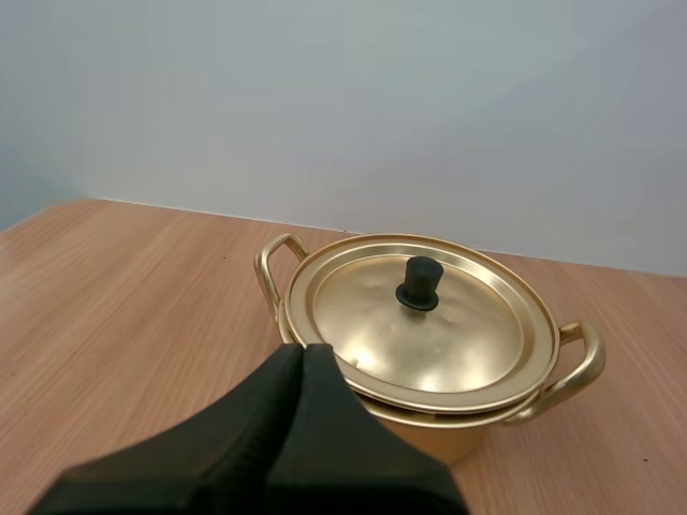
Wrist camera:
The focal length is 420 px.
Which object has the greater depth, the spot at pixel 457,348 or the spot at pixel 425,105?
spot at pixel 425,105
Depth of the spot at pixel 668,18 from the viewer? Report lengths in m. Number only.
0.372
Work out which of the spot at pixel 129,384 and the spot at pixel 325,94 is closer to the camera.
spot at pixel 129,384
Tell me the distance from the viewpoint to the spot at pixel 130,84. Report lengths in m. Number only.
0.428
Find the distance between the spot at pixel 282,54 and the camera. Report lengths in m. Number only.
0.405
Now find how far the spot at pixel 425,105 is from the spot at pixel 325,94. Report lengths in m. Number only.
0.102
